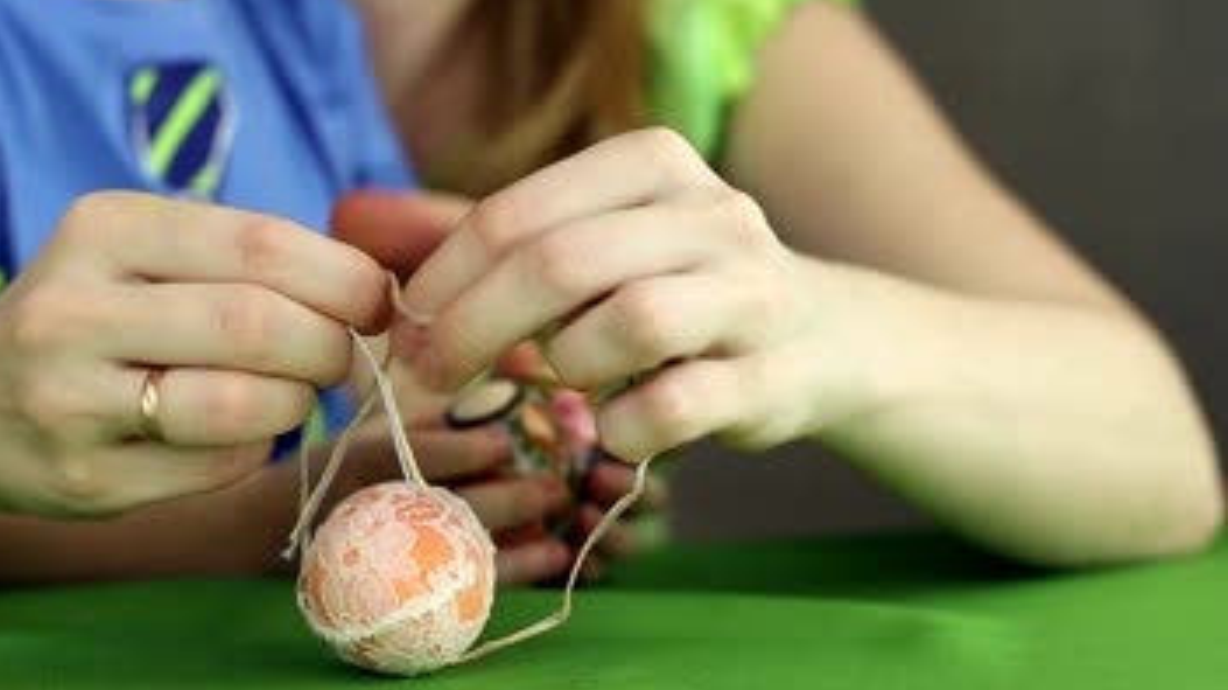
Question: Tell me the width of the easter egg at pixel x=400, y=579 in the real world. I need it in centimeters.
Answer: 4.2cm

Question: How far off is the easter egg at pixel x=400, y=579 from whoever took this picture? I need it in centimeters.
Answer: 71.0cm

